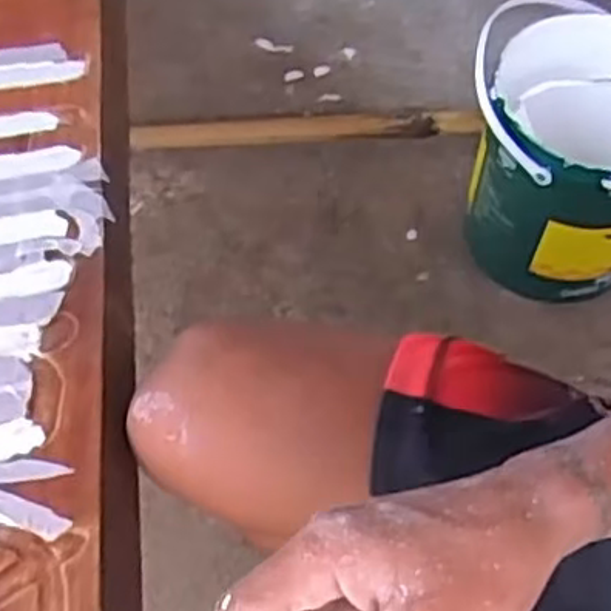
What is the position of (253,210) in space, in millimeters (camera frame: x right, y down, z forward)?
(-52, -95, 953)

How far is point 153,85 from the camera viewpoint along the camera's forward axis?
1.03m

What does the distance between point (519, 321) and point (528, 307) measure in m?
0.02

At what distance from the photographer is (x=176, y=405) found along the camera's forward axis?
19.14 inches

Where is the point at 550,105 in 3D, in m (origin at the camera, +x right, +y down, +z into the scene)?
(0.203, -0.166, 0.786)

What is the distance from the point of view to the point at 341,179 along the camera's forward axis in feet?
3.19

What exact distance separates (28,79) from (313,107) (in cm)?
37.5

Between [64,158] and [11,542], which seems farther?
[64,158]

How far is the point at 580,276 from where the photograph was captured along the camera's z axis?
866 millimetres

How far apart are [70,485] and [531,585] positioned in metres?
0.24

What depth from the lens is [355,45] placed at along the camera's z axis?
1.09 m

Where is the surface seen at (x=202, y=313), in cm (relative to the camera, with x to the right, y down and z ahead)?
(-9.5, 0.7, 89.0)

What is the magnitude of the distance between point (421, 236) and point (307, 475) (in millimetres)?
498

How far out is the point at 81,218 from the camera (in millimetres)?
616

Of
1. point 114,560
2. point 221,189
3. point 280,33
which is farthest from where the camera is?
point 280,33

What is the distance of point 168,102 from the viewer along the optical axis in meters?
1.03

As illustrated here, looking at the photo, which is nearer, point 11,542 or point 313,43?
point 11,542

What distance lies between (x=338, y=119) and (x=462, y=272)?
0.20 meters

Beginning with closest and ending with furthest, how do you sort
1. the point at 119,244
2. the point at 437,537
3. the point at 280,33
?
the point at 437,537 < the point at 119,244 < the point at 280,33

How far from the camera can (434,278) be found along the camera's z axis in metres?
0.92

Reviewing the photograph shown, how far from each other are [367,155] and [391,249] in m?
0.10

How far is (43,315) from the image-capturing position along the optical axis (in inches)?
22.13

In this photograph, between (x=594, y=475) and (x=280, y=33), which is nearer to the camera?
(x=594, y=475)
